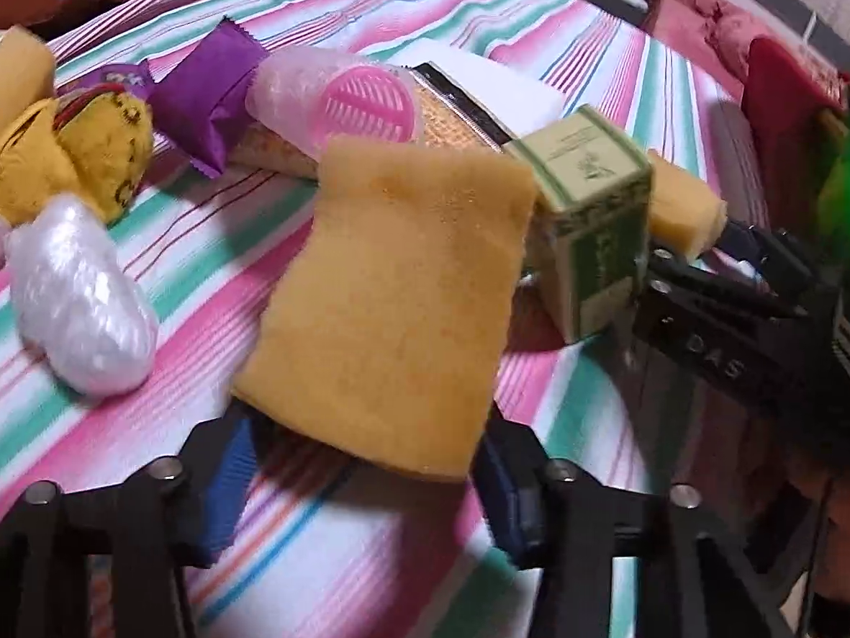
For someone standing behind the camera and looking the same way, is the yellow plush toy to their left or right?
left
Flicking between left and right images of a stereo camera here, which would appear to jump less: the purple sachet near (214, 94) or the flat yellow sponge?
the purple sachet
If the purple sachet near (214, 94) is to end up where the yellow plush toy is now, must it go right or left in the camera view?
left
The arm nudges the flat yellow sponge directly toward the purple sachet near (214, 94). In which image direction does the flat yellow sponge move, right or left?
left
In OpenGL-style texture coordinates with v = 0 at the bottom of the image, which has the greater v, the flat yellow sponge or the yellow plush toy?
the yellow plush toy
